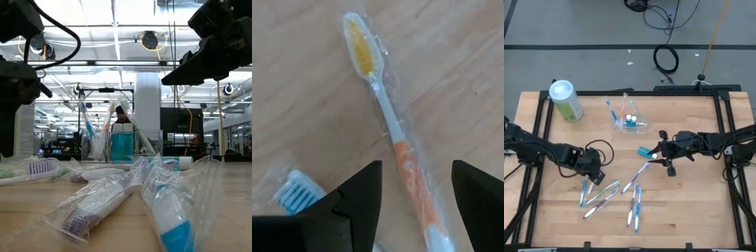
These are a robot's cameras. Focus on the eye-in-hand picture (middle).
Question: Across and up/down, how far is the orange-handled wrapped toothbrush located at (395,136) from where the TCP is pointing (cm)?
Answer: The offset is 1.0 centimetres to the left and 1.0 centimetres up.

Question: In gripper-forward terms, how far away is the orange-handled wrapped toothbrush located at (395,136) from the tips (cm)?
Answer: Something like 1.5 centimetres.

